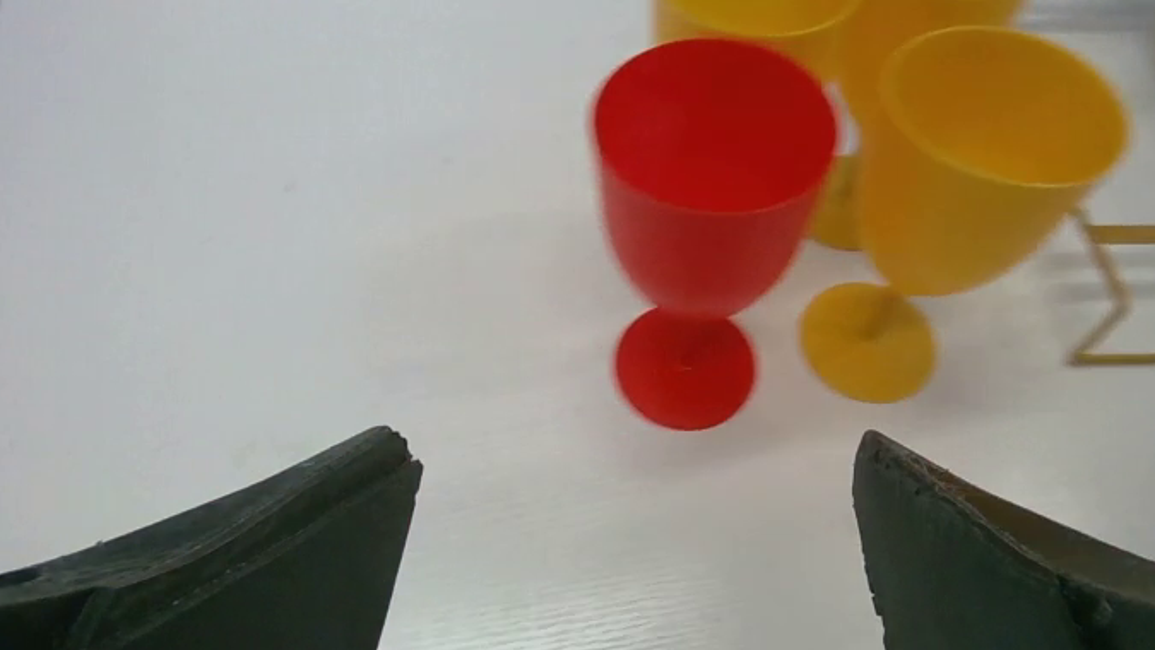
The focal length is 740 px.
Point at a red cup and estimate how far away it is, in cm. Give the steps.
Position in the image: (710, 110)
Endpoints: (612, 241), (806, 224)
Apparent span = √((806 − 612)² + (241 − 224)²) = 195 px
True span ≈ 6.6 cm
Distance = focal length × true span / apparent span = 740 × 6.6 / 195 = 25.0 cm
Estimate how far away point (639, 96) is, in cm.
26.5
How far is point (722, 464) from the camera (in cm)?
36.1
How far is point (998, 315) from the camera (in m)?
0.413
